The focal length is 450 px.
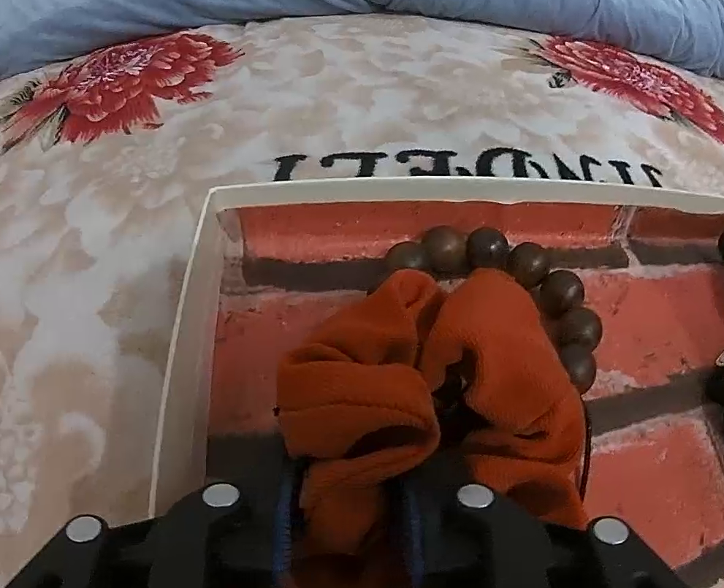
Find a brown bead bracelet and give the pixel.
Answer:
[565, 302]

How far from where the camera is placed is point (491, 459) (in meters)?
0.094

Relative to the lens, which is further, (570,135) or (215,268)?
(570,135)

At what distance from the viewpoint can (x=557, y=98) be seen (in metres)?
0.334

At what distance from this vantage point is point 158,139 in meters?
0.276

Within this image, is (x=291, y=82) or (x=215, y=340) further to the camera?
(x=291, y=82)

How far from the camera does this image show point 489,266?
184 millimetres

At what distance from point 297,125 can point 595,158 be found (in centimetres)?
20.4

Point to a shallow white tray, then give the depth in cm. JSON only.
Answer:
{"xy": [193, 347], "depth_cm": 14.0}

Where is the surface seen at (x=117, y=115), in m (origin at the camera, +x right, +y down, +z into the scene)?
(-0.195, -0.145, 0.304)

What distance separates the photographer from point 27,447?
12.9 centimetres

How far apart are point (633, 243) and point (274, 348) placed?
0.637 feet

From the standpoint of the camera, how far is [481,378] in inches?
3.87

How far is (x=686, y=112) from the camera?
362 millimetres

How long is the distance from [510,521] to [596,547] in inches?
0.66

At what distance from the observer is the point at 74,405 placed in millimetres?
144

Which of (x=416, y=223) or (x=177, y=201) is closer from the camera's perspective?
(x=416, y=223)

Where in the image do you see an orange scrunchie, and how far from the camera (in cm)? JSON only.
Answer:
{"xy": [492, 391], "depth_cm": 9.7}

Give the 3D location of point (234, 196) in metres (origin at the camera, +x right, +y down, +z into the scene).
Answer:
(-0.053, -0.041, 0.181)

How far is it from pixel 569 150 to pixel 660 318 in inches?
5.58
